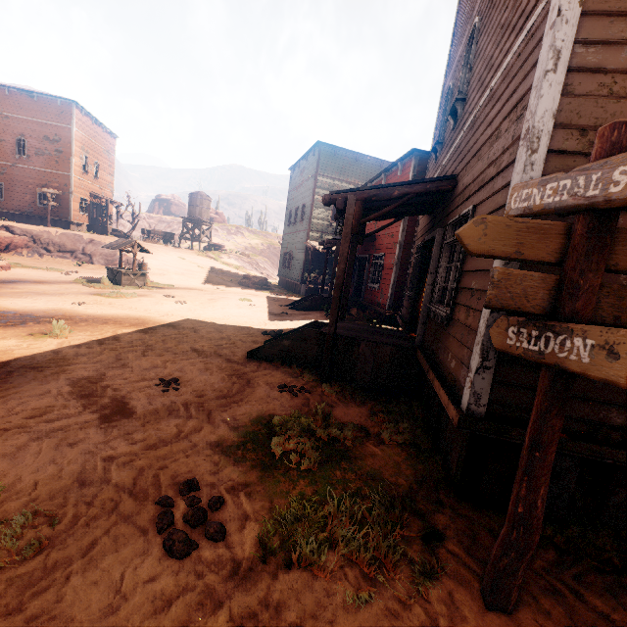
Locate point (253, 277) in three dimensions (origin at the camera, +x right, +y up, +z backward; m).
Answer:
(-5.02, 2.98, -26.11)

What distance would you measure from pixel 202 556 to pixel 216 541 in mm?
141

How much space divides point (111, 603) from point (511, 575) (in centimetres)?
267

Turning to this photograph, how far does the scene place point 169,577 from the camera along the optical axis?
7.13 ft

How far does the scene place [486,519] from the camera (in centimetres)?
307

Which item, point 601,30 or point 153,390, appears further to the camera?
point 153,390

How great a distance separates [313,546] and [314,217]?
22.8 metres

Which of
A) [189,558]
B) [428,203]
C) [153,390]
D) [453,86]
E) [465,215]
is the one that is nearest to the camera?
[189,558]

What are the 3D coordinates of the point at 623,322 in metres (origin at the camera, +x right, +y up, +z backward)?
(2.01, -0.06, -2.04)

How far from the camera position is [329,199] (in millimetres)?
6047

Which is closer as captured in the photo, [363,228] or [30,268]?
[363,228]

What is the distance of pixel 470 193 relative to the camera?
442 cm

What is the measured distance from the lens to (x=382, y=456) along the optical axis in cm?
396

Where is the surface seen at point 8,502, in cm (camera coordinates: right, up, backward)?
(-258, -160, -265)

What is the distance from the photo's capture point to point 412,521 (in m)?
2.91

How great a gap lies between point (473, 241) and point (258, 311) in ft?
40.3

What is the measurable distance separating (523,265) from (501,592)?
2.57m

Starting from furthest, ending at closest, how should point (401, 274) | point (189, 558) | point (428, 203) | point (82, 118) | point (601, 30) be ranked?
point (82, 118), point (401, 274), point (428, 203), point (601, 30), point (189, 558)

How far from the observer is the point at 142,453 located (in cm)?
346

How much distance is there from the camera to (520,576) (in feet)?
7.10

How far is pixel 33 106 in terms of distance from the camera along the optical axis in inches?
1062

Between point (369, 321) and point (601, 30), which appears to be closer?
point (601, 30)

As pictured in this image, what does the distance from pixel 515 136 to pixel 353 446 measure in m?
3.92
